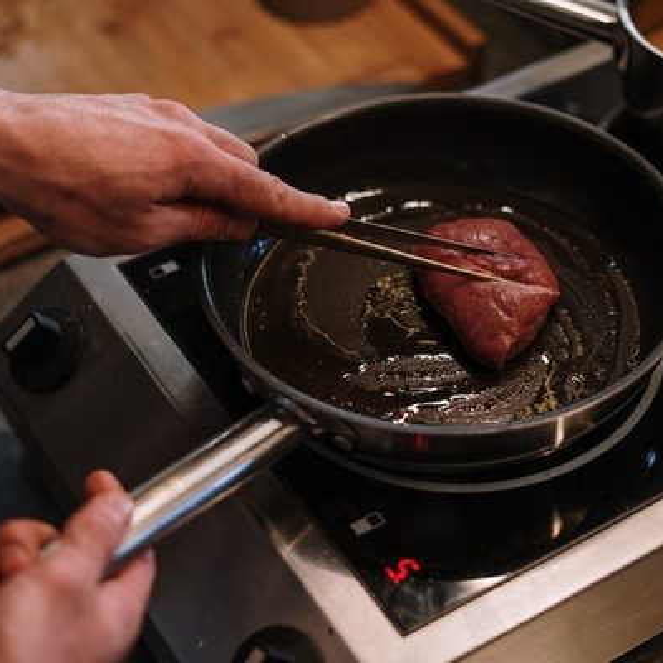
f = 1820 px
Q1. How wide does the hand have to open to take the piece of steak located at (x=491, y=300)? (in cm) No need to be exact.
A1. 8

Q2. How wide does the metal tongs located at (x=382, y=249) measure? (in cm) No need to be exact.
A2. 2

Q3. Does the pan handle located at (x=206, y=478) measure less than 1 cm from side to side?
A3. No.

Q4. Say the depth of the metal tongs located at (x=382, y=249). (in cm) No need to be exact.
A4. 99

